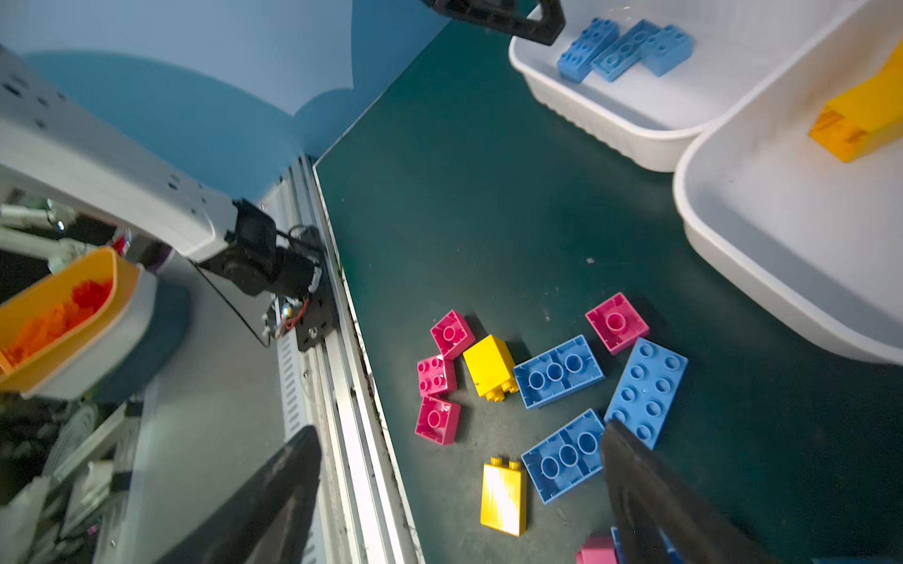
<question>From the camera's view, to sweep the pink lego seen at (x=619, y=325) away from the gripper, do you sweep to the right?</question>
<answer>yes</answer>
<question>Would 'it's to the right of the pink brick seen at (x=437, y=419)' be a correct hint for locating the blue lego seen at (x=653, y=372) in this photo?</question>
<answer>yes</answer>
<question>Suppose a pointer is wrongly resting on the pink brick seen at (x=437, y=419) instead of the blue lego seen at (x=653, y=372). To fix it, should it slide left or right in the picture?</question>
<answer>right</answer>
<question>Scanning the image from right to left, would you reach the pink lego seen at (x=619, y=325) after or before the gripper?</question>
<answer>before</answer>
